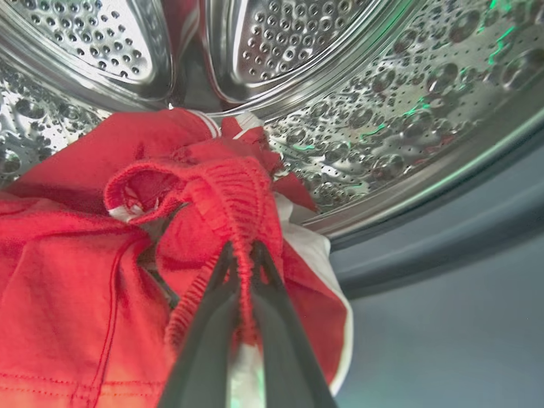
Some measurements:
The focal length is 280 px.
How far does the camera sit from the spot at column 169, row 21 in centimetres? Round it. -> Looks like 26 cm.
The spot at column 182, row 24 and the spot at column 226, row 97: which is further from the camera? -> The spot at column 226, row 97 is farther.
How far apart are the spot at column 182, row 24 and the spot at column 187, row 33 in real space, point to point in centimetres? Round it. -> It comes to 1 cm.
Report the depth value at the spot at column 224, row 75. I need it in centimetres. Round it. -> 32 cm or so.
